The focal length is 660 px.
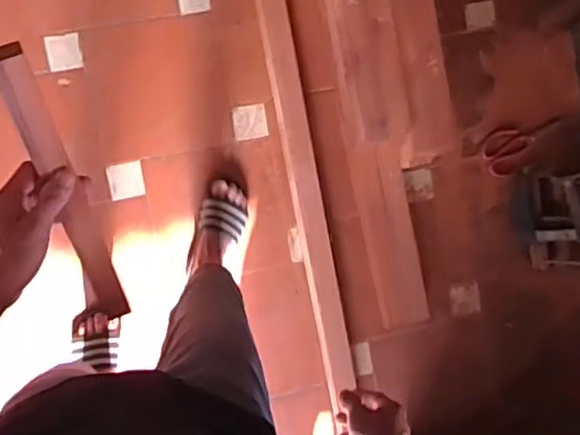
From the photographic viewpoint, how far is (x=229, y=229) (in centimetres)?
141.8

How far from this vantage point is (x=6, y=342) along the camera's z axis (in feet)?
4.400

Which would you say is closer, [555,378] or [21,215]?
[21,215]

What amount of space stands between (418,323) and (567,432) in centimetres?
56.6

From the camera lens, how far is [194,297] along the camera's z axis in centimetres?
95.2

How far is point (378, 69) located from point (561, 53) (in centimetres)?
49.7

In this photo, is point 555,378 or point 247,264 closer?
point 247,264

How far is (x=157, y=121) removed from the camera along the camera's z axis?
1.456 m

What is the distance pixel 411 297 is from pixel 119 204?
708mm

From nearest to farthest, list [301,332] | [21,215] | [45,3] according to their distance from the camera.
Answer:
[21,215] → [45,3] → [301,332]

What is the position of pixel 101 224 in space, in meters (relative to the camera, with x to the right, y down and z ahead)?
(-0.414, 0.015, 1.421)

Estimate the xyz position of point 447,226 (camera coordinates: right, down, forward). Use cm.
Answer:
(37.6, 2.2, 161.2)

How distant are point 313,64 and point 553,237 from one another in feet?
2.251

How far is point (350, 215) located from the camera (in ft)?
5.102

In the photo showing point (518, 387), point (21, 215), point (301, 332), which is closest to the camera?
point (21, 215)

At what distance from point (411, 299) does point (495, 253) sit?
0.244 meters

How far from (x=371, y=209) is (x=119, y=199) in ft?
1.893

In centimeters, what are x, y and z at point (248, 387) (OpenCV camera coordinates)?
(-4.7, 19.2, 74.1)

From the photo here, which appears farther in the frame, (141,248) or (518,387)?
(518,387)

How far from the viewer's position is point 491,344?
1.707 metres

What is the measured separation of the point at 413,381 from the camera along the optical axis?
63.92 inches

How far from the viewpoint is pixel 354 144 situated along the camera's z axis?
1532 mm

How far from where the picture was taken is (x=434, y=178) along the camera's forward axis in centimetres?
161.2
